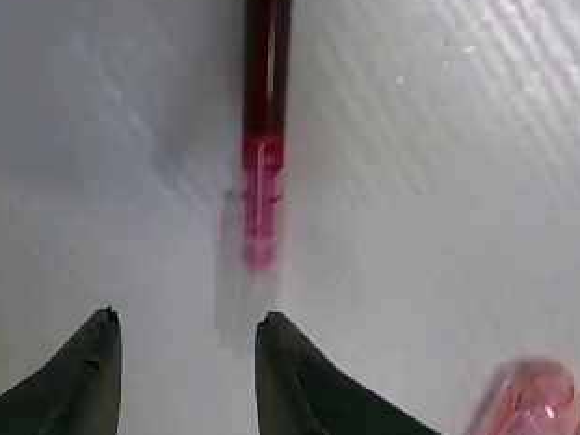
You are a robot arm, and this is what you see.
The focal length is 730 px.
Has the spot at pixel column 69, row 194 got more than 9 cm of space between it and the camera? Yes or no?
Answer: Yes.
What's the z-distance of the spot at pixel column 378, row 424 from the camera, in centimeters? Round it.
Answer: About 9 cm.
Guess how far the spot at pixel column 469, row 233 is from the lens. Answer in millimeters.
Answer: 179 mm from the camera.
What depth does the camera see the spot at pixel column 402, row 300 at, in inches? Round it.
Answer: Approximately 7 in.
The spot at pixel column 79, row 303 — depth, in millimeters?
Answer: The camera is 193 mm from the spot at pixel column 79, row 303.
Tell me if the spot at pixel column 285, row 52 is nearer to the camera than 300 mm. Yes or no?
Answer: Yes.
